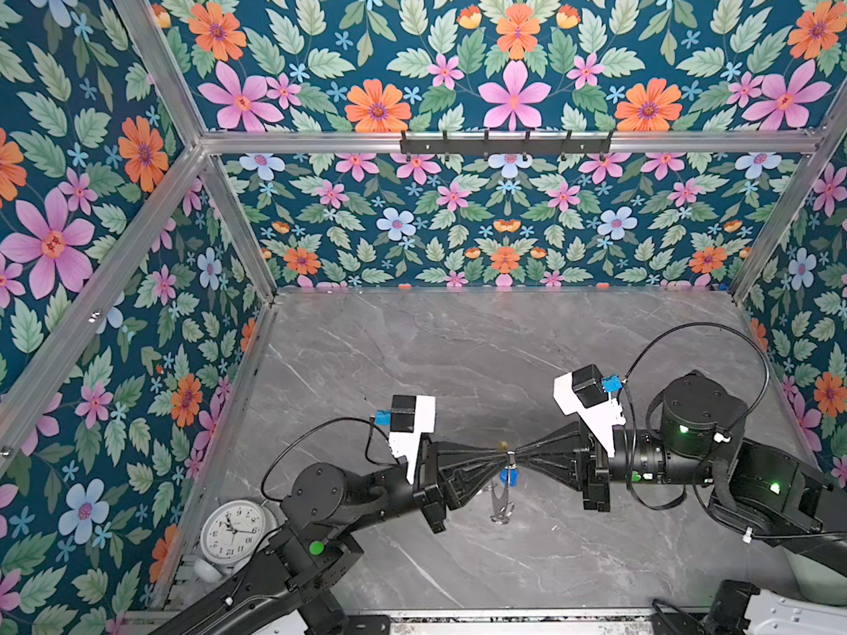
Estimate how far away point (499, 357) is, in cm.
110.8
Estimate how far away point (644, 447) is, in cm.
50.6
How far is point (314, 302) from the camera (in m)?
1.213
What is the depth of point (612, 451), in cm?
50.7
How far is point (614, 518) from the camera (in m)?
0.881
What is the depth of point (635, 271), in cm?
123.6
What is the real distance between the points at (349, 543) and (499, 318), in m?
0.709
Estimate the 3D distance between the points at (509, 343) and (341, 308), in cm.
41.9
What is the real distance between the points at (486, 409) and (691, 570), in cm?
46.0
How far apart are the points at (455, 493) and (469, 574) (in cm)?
35.2
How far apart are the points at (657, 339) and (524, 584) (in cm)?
55.0
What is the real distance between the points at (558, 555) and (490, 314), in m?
0.558
